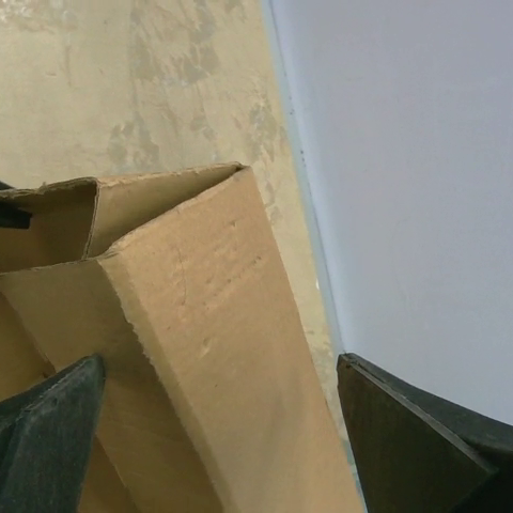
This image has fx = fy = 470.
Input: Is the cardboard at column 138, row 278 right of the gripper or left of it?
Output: That's left.
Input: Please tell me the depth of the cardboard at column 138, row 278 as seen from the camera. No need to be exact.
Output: Somewhere near 0.12 m.
